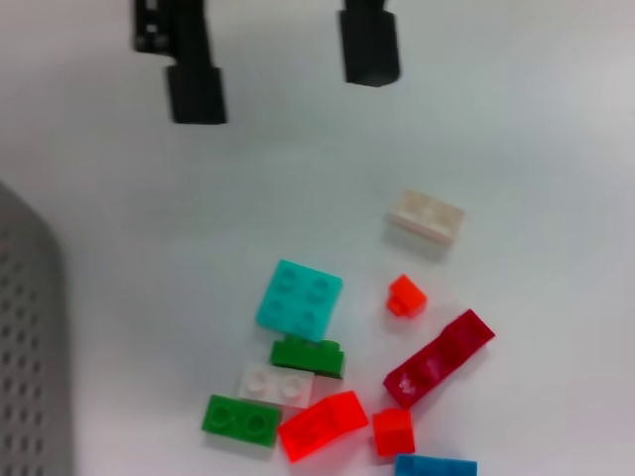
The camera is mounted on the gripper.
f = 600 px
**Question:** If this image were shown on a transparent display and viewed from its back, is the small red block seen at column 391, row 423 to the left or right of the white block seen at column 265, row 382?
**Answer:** left

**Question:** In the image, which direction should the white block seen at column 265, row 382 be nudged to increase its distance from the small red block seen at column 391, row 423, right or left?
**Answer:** left

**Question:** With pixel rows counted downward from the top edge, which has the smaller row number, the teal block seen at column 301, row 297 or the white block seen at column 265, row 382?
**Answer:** the teal block

